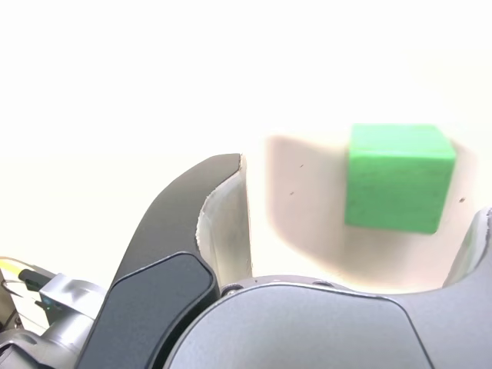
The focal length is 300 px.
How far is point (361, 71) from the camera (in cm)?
14.6
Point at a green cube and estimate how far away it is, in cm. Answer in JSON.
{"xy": [400, 164], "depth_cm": 12.3}
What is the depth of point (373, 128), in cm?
14.9
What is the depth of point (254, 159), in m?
0.190
